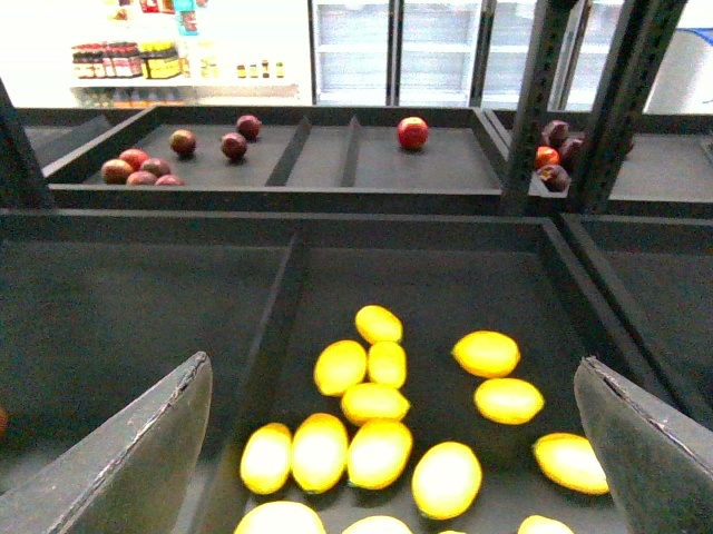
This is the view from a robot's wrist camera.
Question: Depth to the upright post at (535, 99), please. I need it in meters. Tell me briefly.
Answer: The upright post at (535, 99) sits 0.817 meters from the camera.

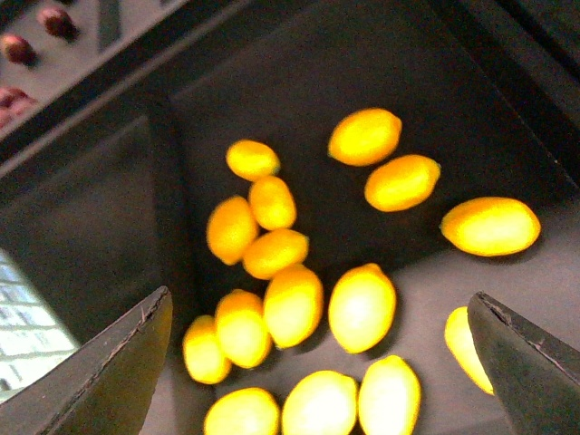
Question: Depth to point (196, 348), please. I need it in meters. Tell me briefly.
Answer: Point (196, 348) sits 0.433 meters from the camera.

